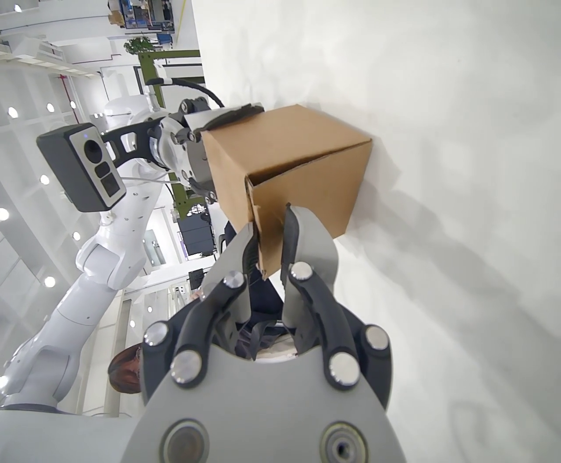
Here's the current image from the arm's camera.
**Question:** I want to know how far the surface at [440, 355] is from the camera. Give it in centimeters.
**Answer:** 11.4 centimeters

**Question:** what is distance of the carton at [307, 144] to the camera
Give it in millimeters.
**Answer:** 118 millimeters

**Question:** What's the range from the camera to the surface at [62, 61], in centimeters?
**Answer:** 455.0 centimeters

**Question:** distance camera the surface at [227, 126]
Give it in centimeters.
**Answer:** 14.4 centimeters

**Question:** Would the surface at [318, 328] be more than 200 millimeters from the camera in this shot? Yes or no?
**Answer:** no

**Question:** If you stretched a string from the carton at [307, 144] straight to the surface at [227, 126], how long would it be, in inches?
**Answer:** 2.4 inches

